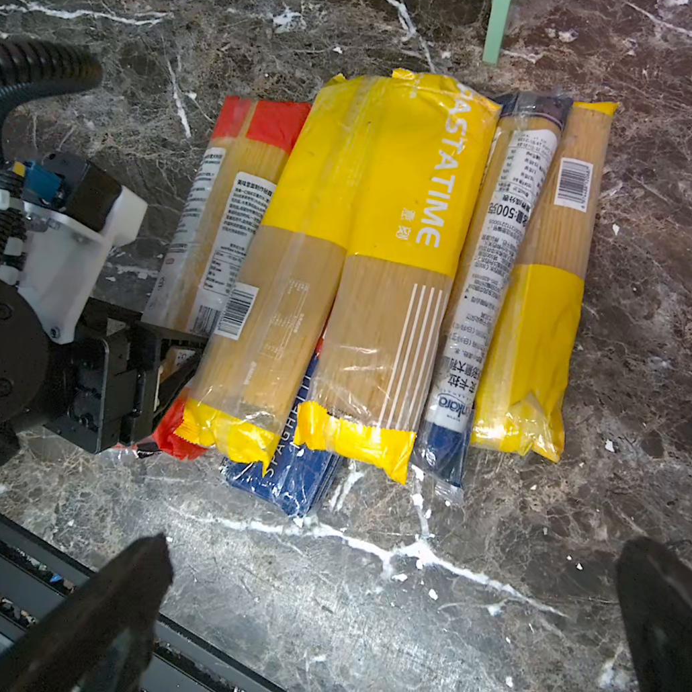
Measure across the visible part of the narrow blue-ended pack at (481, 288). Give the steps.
True size ≈ 26.0 cm
Edges: (430, 471), (537, 95)
Size in pixels = √((537 − 430)² + (471 − 95)²) = 391 px
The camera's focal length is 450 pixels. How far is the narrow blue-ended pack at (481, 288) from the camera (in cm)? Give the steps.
Depth = focal length × true size ÷ size in pixels = 450 × 26.0 ÷ 391 = 29.9 cm
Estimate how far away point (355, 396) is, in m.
0.280
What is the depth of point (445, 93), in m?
0.334
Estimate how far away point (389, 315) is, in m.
0.293
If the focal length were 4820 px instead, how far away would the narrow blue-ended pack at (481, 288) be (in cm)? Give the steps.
Depth = focal length × true size ÷ size in pixels = 4820 × 26.0 ÷ 391 = 320.5 cm
